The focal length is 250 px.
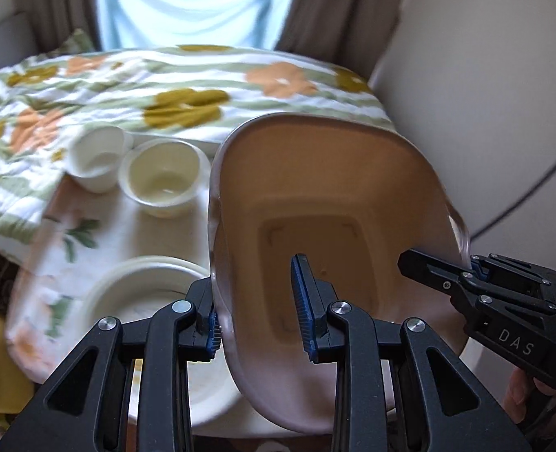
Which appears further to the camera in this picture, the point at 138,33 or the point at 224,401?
the point at 138,33

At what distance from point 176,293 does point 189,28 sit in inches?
54.00

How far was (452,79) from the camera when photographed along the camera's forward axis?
2.079 feet

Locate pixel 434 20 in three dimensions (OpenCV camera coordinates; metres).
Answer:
(0.676, -0.817, 0.611)

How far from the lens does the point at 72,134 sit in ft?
1.814

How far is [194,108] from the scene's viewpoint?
68.7 cm

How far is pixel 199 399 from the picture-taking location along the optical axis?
201 millimetres

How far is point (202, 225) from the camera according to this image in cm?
31.0

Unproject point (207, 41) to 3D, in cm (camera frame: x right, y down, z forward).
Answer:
(-37.8, -99.4, 104.8)

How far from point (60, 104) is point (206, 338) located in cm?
102.3

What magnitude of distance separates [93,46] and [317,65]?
1.278 metres

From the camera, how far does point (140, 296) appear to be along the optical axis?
238mm

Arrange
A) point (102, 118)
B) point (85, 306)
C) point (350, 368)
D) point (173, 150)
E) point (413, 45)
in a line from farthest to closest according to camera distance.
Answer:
point (413, 45), point (102, 118), point (173, 150), point (85, 306), point (350, 368)

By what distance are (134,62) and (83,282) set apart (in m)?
0.988

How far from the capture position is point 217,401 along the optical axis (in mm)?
205

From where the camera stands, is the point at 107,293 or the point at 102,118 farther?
the point at 102,118

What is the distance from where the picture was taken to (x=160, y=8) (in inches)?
32.62

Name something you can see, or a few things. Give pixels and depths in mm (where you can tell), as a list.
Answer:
- squarish deep plate [329,200]
- floral cloth [109,229]: 277 mm
